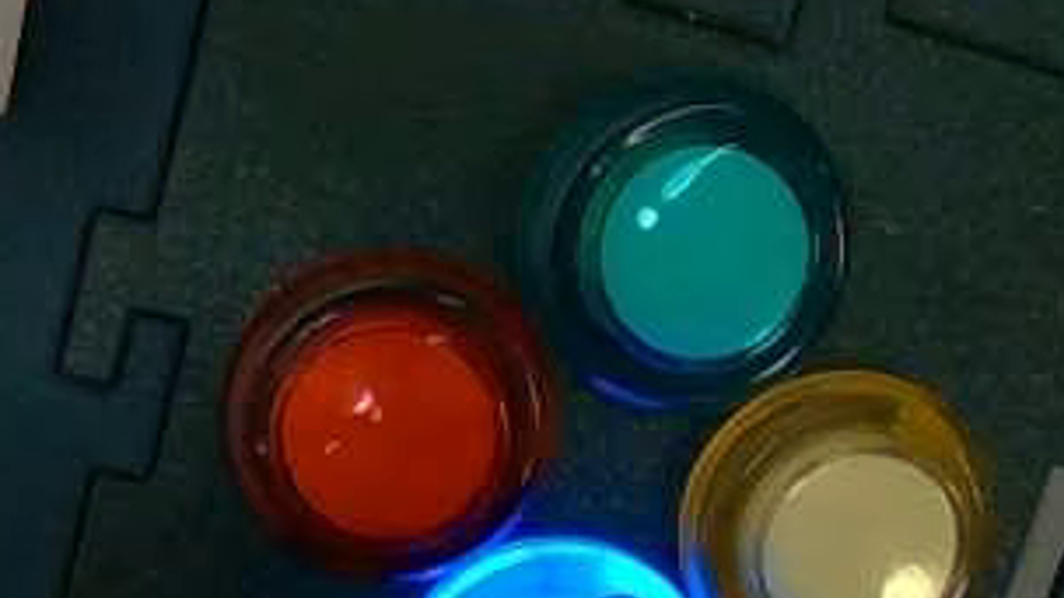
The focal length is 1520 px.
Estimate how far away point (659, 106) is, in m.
0.143
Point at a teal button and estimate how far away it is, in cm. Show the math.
Position in the image: (705, 243)
Edge pixels: (596, 255), (810, 255)
Size in the image = 810 - 596 = 214 px
True size ~ 2.0 cm
Depth = focal length * true size / size in the image = 1520 * 2.0 / 214 = 14.2 cm
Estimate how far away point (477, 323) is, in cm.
14.5
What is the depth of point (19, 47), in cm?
13.4
